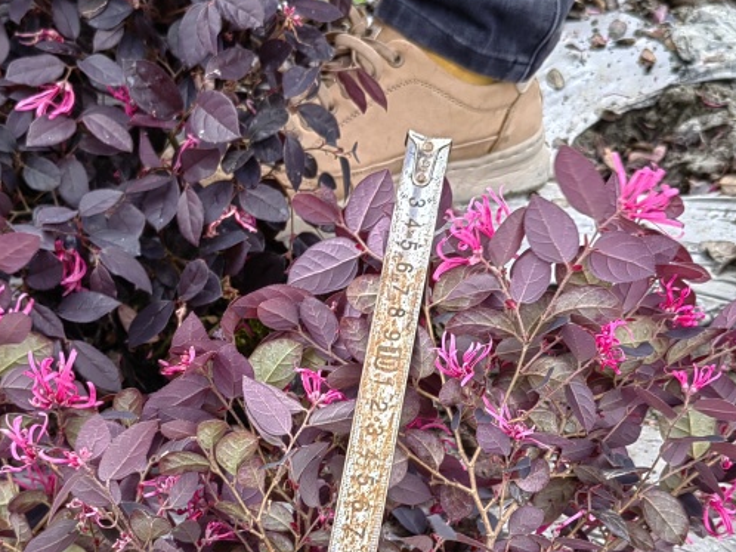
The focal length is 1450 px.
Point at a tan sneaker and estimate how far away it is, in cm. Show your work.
Pixel: (427, 110)
Opposite edges: (324, 88), (547, 154)
Size in pixels = √((547 - 324)² + (154 - 88)²) = 233 px
Actual size ≈ 15.4 cm
Distance from the camera = focal length × actual size / size in pixels = 1450 × 15.4 / 233 = 95.8 cm
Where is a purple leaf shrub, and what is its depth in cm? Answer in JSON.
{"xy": [231, 508], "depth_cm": 62.5}
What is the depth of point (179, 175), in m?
0.73
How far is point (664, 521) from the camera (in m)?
0.63
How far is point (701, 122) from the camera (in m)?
1.14
